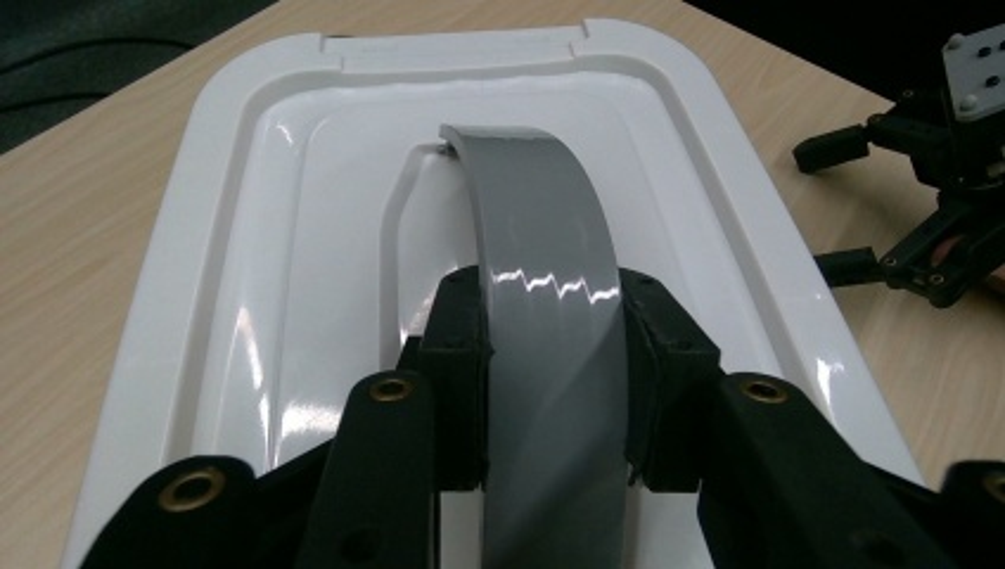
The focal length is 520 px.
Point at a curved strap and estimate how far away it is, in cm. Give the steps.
Position in the image: (553, 522)
Opposite edges: (494, 350), (621, 338)
Size in pixels = √((621 − 494)² + (350 − 338)²) = 128 px
True size ≈ 2.1 cm
Depth = focal length × true size ÷ size in pixels = 520 × 2.1 ÷ 128 = 8.5 cm
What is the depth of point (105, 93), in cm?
121.7
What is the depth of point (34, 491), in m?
0.23
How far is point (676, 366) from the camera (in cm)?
7.3
